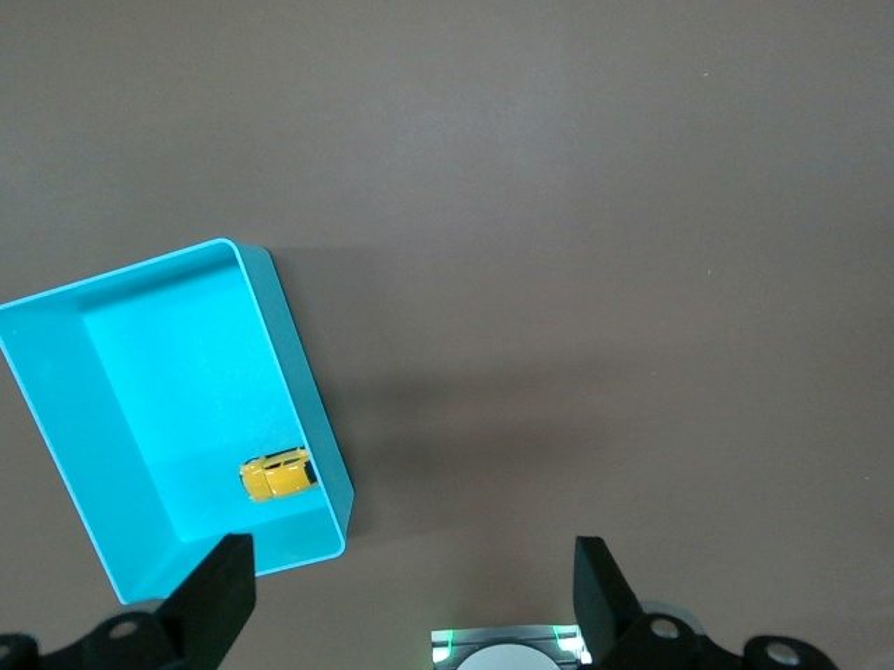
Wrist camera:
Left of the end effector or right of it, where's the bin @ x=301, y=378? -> Easy: left.
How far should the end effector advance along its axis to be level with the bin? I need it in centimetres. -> Roughly 38.9 centimetres.
